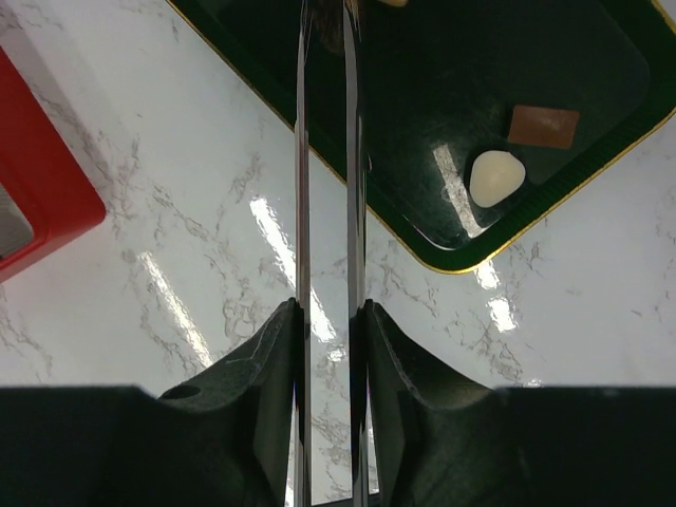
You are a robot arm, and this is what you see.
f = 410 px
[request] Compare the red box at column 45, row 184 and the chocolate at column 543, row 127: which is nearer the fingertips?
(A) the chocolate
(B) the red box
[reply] (A)
